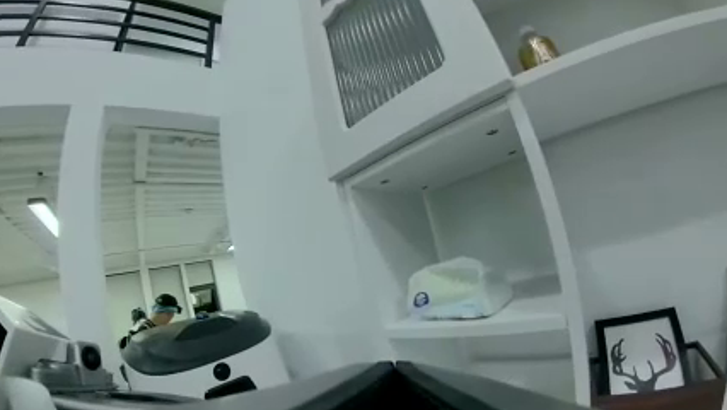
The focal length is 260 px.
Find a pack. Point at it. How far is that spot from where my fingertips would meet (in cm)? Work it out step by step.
Where the fingertips would meet: pixel (383, 362), depth ≈ 10.7 cm
Pack: pixel (459, 291), depth ≈ 33.5 cm
Forward = object depth - fingertip depth = 33.5 - 10.7 = 22.8 cm
Right of the fingertips ≈ 8.8 cm
Down from the fingertips ≈ 1.4 cm
Straight-line distance = √(forward² + right² + down²) = √(22.8² + 8.8² + 1.4²) = 24.5 cm
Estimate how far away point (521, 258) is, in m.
0.471
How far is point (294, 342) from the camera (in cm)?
106.5
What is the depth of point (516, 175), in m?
0.459
